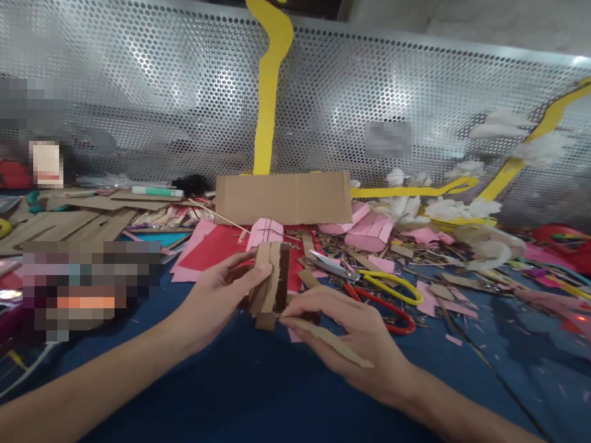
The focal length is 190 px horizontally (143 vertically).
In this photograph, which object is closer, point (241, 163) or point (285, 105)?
point (285, 105)

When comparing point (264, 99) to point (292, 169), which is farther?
point (292, 169)

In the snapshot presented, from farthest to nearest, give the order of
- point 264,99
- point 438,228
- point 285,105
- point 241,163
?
point 438,228, point 241,163, point 285,105, point 264,99

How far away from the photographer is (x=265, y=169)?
0.46m

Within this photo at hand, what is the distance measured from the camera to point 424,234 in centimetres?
50.1

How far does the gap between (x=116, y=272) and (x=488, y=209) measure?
83.5cm

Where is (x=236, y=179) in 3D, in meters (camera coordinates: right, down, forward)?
(-0.142, -0.135, 0.452)

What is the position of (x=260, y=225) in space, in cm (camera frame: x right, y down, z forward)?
(-7.0, 1.2, 38.1)

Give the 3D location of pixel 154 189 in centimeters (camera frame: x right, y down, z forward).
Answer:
(-36.6, -10.9, 46.5)

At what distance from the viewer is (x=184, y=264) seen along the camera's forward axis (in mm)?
316

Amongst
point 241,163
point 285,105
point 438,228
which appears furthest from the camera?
point 438,228

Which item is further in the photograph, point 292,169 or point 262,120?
point 292,169

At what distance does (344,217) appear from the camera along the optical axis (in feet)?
1.45

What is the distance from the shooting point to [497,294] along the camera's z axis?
1.343ft

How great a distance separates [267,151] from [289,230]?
0.806 feet

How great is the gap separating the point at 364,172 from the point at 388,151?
0.08m

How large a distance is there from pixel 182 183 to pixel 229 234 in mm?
275

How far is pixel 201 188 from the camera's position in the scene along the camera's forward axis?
0.54 metres

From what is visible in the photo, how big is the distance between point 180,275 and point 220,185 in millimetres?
280

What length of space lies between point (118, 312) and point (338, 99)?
0.64m

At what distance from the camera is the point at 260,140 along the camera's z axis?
16.67 inches

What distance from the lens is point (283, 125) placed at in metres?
0.47

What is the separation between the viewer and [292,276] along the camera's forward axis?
0.34 meters
